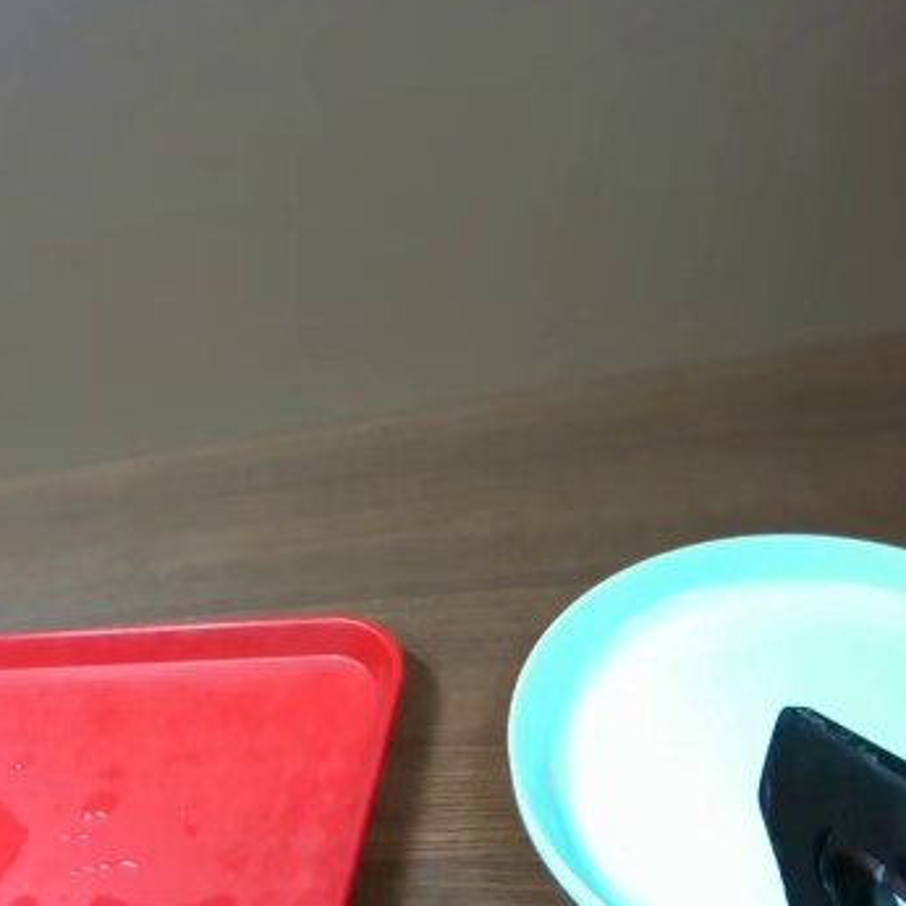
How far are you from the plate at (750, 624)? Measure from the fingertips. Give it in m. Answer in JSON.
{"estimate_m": 0.287}
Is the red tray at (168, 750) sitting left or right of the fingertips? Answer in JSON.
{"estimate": "left"}
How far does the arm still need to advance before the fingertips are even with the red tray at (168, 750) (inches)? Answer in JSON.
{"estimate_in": 8.2}
